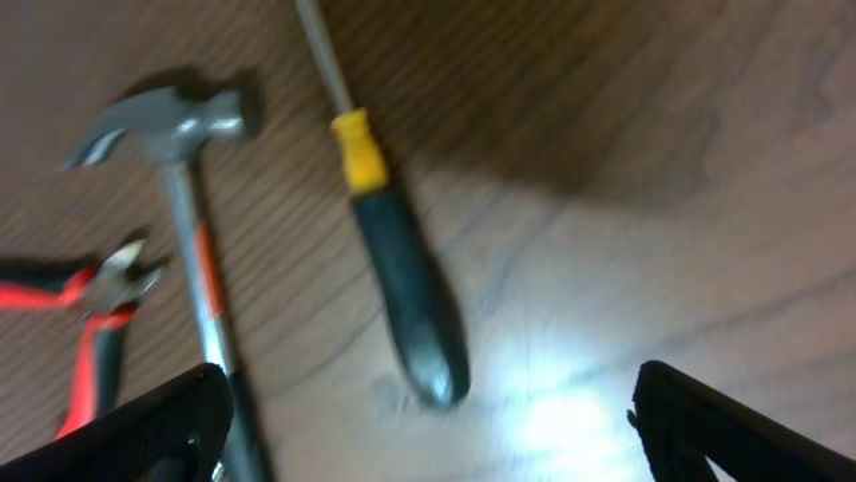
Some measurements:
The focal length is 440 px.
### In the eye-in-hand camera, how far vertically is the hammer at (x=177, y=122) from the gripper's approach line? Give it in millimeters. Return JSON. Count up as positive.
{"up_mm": 49}

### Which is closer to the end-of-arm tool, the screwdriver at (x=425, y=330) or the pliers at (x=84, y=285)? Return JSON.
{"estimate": "screwdriver"}

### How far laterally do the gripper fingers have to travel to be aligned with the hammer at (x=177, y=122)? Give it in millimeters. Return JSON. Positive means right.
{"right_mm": -76}

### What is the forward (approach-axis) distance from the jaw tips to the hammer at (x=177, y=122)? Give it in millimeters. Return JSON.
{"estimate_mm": 62}

